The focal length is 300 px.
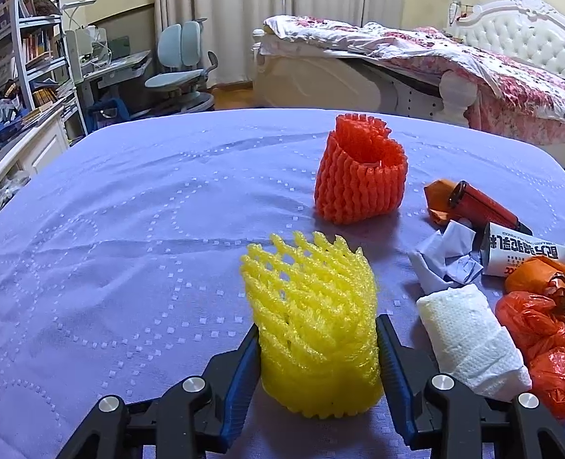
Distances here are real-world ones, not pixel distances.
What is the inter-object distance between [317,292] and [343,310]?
0.011 metres

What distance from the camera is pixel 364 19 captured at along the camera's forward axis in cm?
245.3

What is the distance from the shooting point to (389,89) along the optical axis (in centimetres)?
80.4

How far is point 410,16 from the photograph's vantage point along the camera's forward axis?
2522mm

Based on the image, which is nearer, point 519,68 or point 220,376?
point 220,376

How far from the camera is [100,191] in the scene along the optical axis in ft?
0.871

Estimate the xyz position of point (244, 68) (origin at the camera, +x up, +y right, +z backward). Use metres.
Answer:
(1.527, -0.399, -2.531)

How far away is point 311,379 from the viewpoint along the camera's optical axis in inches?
3.46

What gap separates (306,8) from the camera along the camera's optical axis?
2263 millimetres

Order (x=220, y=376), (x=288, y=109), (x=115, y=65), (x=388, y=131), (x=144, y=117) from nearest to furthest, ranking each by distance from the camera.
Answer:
(x=220, y=376) < (x=388, y=131) < (x=288, y=109) < (x=115, y=65) < (x=144, y=117)

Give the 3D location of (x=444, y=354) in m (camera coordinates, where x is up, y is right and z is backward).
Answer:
(-0.053, 0.069, -0.107)

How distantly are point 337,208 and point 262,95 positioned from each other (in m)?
2.125

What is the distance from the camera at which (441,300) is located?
0.119m

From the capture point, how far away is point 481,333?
0.315 ft

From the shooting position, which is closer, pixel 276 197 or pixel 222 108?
pixel 276 197

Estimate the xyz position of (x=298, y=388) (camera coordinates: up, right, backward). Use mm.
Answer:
(-53, 4, -90)

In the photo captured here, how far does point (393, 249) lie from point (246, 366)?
5.17 inches

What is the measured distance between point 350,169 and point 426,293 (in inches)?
3.35

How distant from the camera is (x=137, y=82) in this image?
7.091 feet

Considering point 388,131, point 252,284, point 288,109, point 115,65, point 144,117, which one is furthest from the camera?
point 144,117

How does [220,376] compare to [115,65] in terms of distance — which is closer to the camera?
[220,376]

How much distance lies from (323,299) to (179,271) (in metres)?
0.112

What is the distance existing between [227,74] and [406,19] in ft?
6.805
